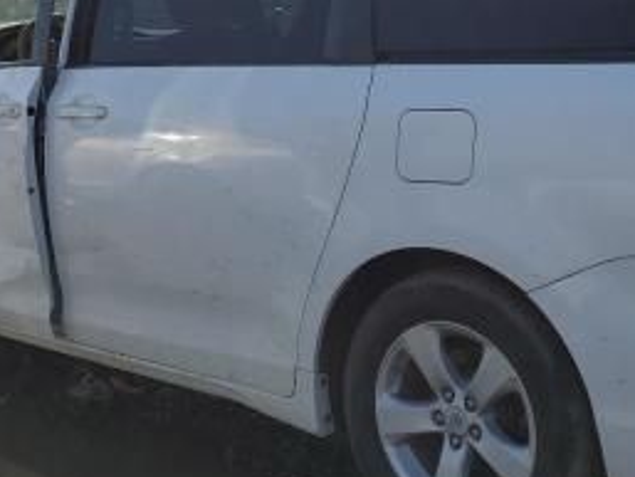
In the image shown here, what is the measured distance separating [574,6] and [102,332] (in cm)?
194

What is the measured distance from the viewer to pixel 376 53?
10.8 ft

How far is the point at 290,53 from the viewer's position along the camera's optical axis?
3.52 m

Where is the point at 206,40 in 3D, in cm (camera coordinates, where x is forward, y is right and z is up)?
(376, -33, 59)

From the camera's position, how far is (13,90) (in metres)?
4.31

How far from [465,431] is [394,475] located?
28 centimetres

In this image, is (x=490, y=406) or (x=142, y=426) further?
(x=142, y=426)

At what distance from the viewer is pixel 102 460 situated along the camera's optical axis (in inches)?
166

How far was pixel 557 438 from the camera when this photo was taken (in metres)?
2.99

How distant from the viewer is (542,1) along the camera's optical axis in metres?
3.01

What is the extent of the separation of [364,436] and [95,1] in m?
1.71

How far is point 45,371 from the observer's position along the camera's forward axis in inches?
199

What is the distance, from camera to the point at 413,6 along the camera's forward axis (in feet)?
10.7

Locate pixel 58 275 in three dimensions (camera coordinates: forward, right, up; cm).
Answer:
(422, -85, -12)

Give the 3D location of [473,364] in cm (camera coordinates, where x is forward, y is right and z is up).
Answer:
(324, 41, -33)

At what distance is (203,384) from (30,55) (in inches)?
54.7

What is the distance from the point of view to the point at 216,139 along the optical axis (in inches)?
142

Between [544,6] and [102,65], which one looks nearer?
[544,6]

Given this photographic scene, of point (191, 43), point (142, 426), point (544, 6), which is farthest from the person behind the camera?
point (142, 426)

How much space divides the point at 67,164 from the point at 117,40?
16.7 inches

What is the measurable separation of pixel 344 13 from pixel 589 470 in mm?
1363

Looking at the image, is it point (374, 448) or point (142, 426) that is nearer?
point (374, 448)

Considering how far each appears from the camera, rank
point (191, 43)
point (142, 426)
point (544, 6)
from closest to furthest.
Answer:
point (544, 6)
point (191, 43)
point (142, 426)
